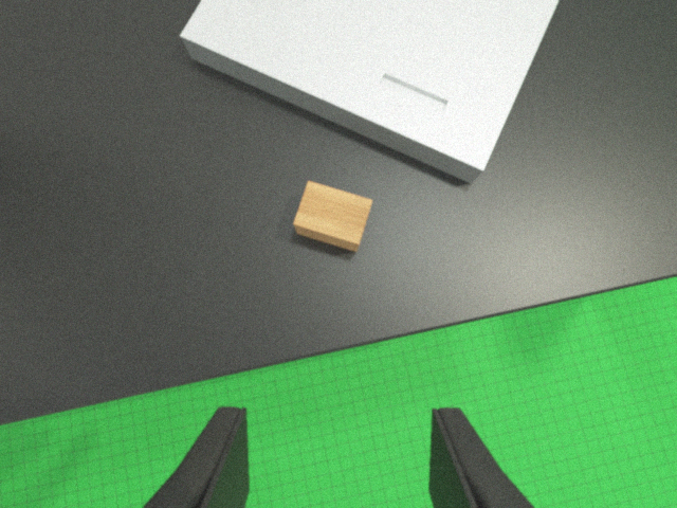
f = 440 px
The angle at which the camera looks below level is 79°.
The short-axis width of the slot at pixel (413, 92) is 7 mm.
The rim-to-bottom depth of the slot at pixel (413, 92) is 4 mm.
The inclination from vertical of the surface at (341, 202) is 90°.
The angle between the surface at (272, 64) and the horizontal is 0°.
